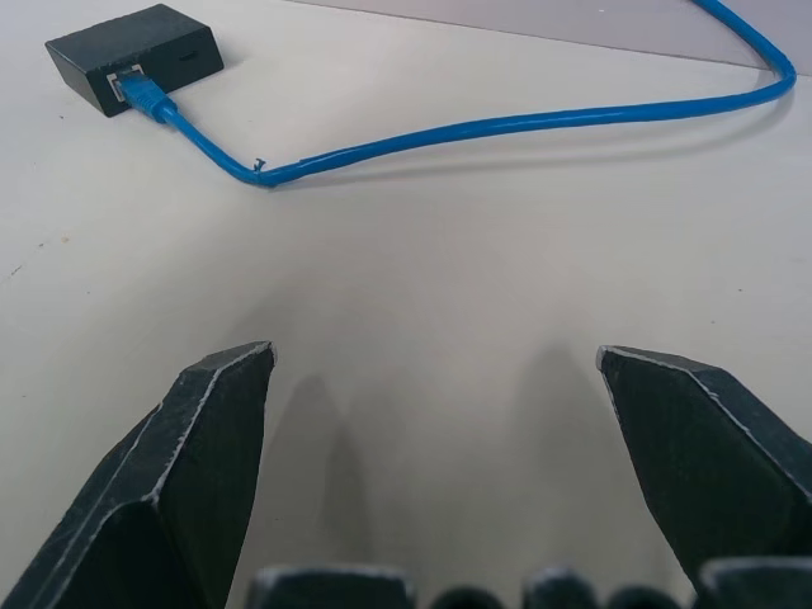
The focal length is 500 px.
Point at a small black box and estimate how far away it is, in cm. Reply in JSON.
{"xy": [156, 41], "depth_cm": 19.9}
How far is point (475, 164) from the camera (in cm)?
16.3
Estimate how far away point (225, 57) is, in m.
0.226
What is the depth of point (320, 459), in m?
0.103
